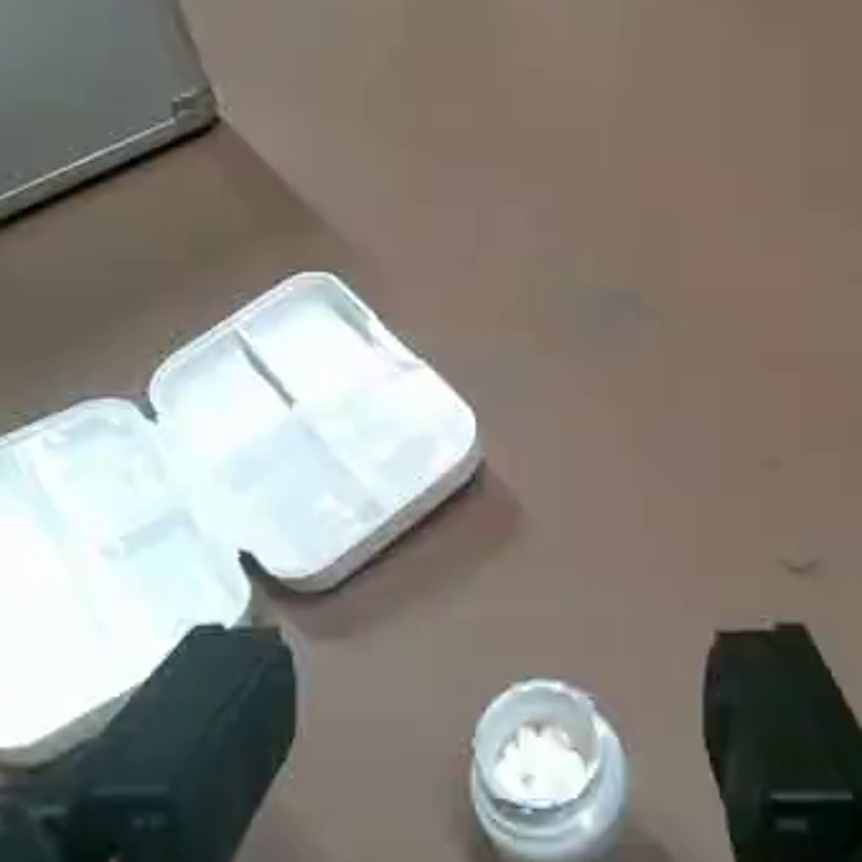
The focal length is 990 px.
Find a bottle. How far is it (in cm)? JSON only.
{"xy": [547, 756], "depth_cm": 20.1}
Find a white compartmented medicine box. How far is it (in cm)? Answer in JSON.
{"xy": [67, 545], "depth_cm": 28.9}
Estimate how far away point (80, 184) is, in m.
0.447
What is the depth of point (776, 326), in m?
0.347
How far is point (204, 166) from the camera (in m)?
0.450
